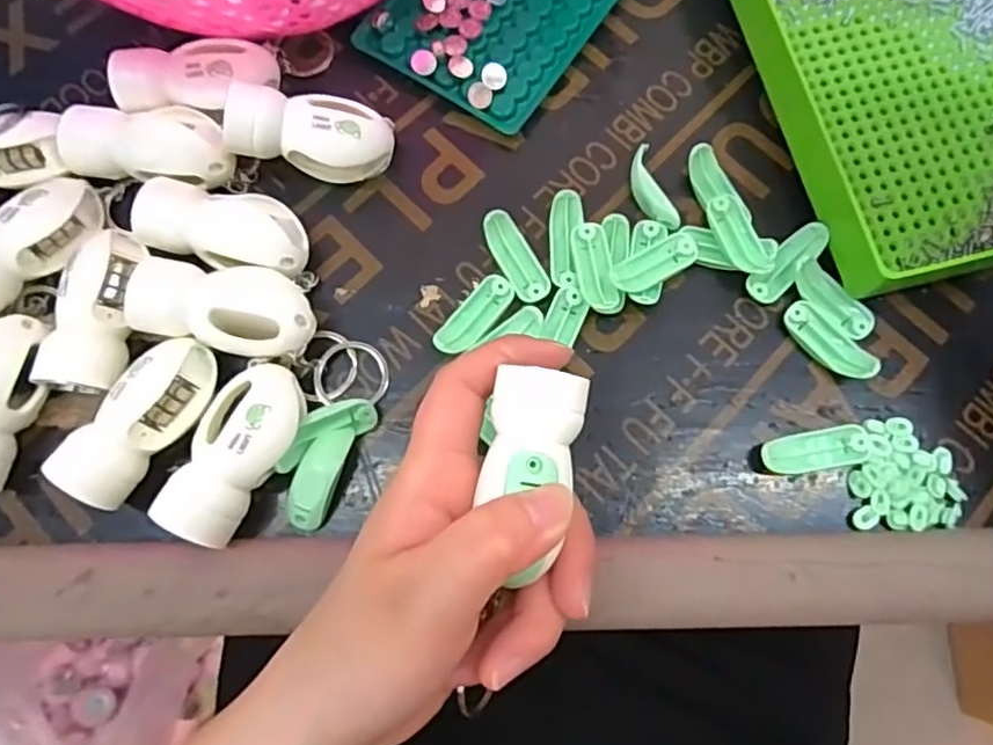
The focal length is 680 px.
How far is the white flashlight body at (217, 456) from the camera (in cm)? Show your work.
Endpoints: (285, 366), (176, 536)
Real size ≈ 7.6 cm
Apparent size = √((285 − 176)² + (536 − 366)²) = 202 px
Distance = focal length × real size ÷ apparent size = 680 × 7.6 ÷ 202 = 25.6 cm
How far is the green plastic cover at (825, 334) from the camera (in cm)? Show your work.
Endpoints: (786, 309), (875, 375)
Real size ≈ 4.6 cm
Apparent size = √((875 − 786)² + (375 − 309)²) = 111 px
Distance = focal length × real size ÷ apparent size = 680 × 4.6 ÷ 111 = 28.2 cm
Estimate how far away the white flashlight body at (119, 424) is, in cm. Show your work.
Endpoints: (204, 346), (70, 497)
Real size ≈ 7.7 cm
Apparent size = √((204 − 70)² + (497 − 346)²) = 202 px
Distance = focal length × real size ÷ apparent size = 680 × 7.7 ÷ 202 = 25.9 cm
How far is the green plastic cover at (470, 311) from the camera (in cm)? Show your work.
Endpoints: (507, 280), (442, 353)
Real size ≈ 4.1 cm
Apparent size = √((507 − 442)² + (353 − 280)²) = 98 px
Distance = focal length × real size ÷ apparent size = 680 × 4.1 ÷ 98 = 28.4 cm
